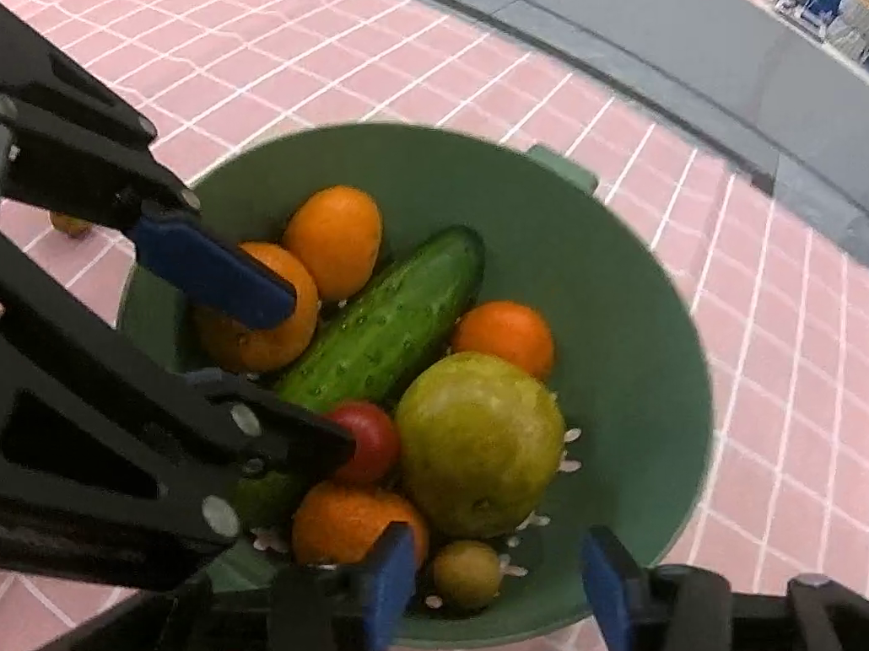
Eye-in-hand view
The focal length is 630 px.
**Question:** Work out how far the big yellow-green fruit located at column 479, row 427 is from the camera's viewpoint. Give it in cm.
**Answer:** 20.0 cm from the camera.

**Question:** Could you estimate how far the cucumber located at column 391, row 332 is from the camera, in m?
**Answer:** It's 0.229 m away.

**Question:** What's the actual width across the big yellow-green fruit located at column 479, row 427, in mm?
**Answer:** It's about 56 mm across.

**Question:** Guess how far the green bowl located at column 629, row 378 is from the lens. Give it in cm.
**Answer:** The green bowl located at column 629, row 378 sits about 24.8 cm away.

